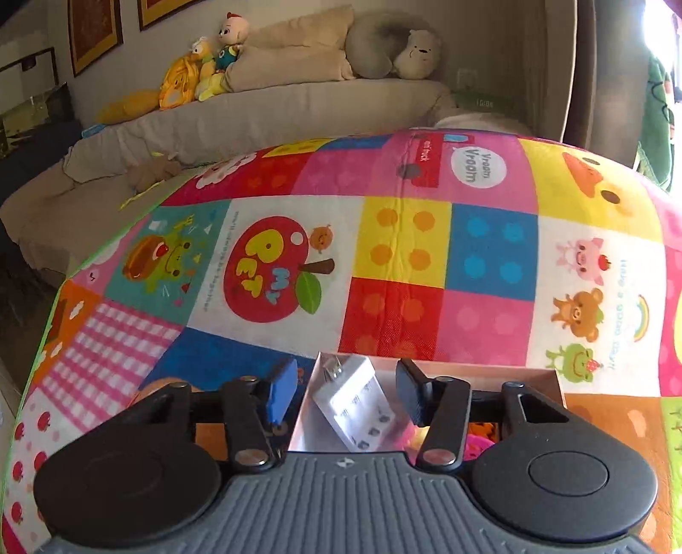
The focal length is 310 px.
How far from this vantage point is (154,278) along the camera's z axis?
0.415 m

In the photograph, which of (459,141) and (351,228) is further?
(459,141)

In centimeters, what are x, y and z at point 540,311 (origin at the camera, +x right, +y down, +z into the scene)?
(20.2, 2.4, 28.5)

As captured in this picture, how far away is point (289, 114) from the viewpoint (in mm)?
930

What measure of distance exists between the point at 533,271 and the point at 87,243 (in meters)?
1.199

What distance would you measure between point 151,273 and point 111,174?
1501 mm

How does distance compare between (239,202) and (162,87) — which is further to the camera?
(162,87)

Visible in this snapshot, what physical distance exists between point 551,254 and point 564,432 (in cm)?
29.7

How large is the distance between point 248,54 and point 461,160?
1.014m

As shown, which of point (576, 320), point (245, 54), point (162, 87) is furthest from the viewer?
point (162, 87)

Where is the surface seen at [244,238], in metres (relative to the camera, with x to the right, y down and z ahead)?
(-0.131, -0.063, 0.394)

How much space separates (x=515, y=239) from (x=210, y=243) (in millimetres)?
386

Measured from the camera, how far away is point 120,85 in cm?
122.9

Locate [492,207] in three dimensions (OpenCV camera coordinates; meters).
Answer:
(0.162, -0.088, 0.316)

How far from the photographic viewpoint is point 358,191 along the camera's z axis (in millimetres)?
364

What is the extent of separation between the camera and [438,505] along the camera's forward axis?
0.140 ft

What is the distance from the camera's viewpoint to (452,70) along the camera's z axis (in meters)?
0.851

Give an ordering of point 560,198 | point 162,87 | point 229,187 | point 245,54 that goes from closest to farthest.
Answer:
point 560,198 → point 229,187 → point 245,54 → point 162,87

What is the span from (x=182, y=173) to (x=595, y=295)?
136.3cm

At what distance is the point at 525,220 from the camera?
30.3 centimetres

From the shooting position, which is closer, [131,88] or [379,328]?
[379,328]

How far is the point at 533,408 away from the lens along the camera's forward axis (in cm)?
7.7

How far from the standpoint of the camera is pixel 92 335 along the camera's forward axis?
35.7cm
